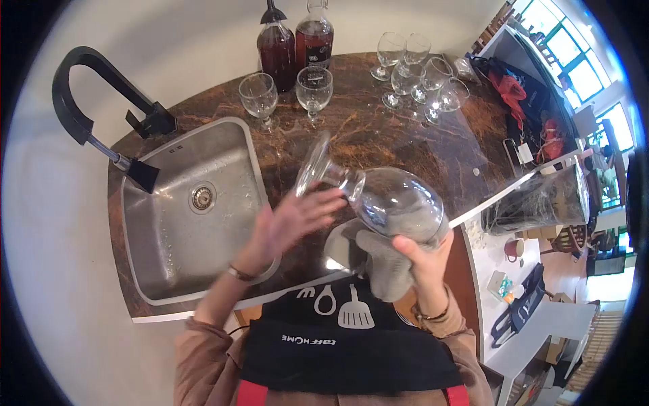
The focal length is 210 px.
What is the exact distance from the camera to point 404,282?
24.0cm

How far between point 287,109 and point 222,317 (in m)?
0.493

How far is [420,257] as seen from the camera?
0.665ft

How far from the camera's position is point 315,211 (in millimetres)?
298

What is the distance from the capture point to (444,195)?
19.47 inches

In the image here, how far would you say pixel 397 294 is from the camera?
0.248m

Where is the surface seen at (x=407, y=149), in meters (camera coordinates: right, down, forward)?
(0.221, -0.137, 0.510)

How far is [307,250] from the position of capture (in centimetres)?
44.1

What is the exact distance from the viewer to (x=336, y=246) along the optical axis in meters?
0.426

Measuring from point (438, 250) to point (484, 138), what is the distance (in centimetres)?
61.5

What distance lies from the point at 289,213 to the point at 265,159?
0.247 meters

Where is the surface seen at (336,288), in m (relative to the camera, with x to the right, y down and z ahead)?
(0.022, 0.142, 0.321)

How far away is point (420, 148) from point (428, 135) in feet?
0.195

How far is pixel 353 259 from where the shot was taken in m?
0.436

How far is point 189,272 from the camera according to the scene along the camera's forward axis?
1.767 ft

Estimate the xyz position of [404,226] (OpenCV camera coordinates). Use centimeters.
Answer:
(8.0, 2.5, 19.3)

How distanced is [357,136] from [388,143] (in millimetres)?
86
